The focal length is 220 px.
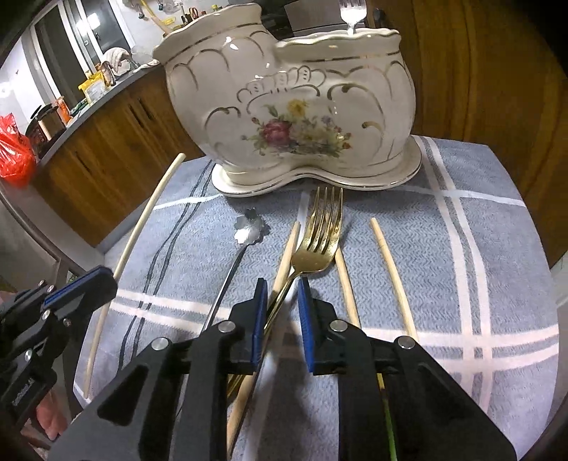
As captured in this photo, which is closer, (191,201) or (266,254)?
(266,254)

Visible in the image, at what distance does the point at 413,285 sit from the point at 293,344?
7.6 cm

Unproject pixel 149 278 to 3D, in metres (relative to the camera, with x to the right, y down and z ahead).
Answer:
(-0.120, 0.042, 0.169)

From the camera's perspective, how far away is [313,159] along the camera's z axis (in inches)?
5.75

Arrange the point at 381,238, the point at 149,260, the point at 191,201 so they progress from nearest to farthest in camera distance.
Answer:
the point at 381,238, the point at 149,260, the point at 191,201

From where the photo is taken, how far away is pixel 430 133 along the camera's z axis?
0.276m

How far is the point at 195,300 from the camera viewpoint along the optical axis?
144mm

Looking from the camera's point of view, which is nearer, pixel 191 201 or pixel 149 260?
pixel 149 260

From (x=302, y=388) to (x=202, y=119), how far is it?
16.6 centimetres

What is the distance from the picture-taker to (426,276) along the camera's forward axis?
10.8cm

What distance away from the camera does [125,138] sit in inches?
34.22

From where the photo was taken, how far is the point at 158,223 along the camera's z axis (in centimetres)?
21.5

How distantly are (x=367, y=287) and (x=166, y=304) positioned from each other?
145 millimetres

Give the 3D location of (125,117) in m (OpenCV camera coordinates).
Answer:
(-0.817, -0.598, 0.804)

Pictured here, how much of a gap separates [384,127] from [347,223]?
71 mm

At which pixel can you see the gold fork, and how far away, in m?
[318, 241], 0.138 m

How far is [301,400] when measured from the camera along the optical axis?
0.088m

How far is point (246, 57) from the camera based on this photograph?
0.094 metres
